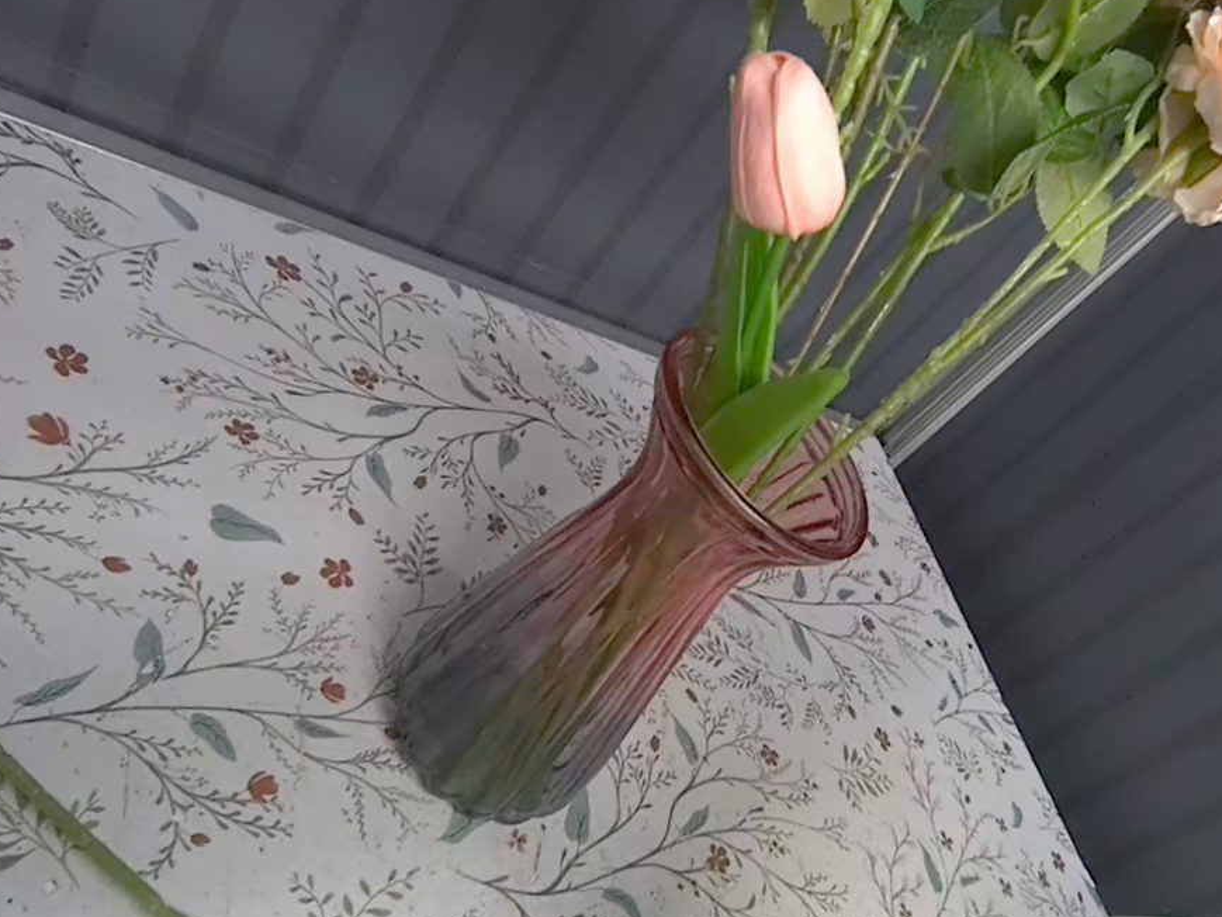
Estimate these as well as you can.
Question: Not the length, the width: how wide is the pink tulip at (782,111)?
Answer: 3.0 cm

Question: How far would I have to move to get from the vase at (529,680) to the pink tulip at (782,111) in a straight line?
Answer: Close to 21.9 cm.

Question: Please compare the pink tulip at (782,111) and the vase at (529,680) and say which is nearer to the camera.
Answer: I'd say the pink tulip.

